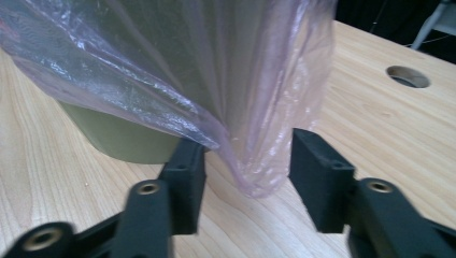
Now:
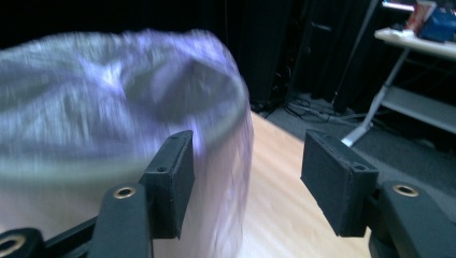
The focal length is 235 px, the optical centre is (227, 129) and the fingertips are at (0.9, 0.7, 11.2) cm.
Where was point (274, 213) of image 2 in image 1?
[338, 93]
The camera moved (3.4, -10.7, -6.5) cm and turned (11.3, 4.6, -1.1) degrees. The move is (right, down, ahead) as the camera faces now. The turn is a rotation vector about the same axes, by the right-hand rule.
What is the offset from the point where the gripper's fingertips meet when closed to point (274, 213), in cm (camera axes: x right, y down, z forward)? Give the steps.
Match in image 1: (338, 93)
Lens distortion: small
Corrected for the turn = (338, 93) rotated by (-11.3, -4.6, 1.1) degrees = (315, 142)
Disparity in y = 142 − 213 = -71 px
Pixels from centre = 142 − 129 = 13 px
Depth = (focal length × move down − pixels from centre × move ahead) ÷ disparity = (235 × (-10.7) − 13 × (-6.5)) ÷ (-71) = (-2514.5 − (-84.5)) ÷ (-71) = -2430 ÷ (-71) = 34.2 cm
Right of the camera ≈ 6.9 cm
Down from the camera ≈ 12.4 cm
From the fingertips = (right, down, depth) − fingertips = (6.9, 12.4, 34.2) − (0.9, 0.7, 11.2) = (6.0, 11.7, 23.0) cm
Between the fingers? no
